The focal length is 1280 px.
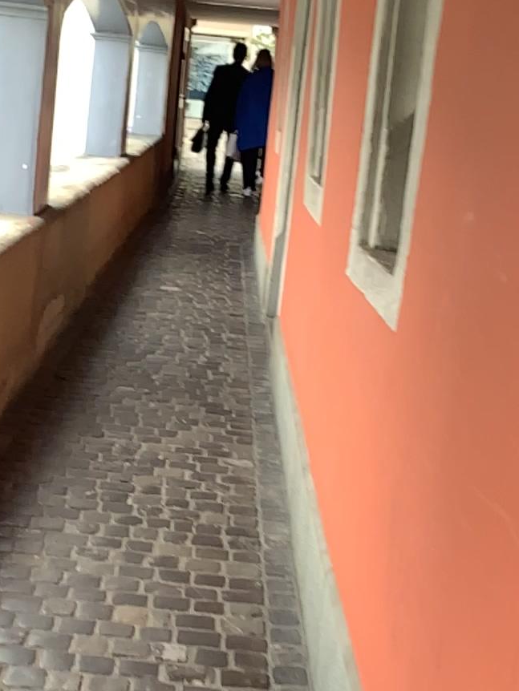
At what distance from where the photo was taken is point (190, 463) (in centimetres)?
439

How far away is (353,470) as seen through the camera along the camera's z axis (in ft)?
8.30

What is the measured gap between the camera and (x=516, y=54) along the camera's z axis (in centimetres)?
159

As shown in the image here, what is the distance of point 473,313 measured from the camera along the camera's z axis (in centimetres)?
168

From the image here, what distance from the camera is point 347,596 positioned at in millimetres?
2367

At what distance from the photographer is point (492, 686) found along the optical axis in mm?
1410

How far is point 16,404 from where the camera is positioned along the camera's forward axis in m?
4.87

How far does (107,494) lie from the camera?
158 inches

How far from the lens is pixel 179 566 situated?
351 cm
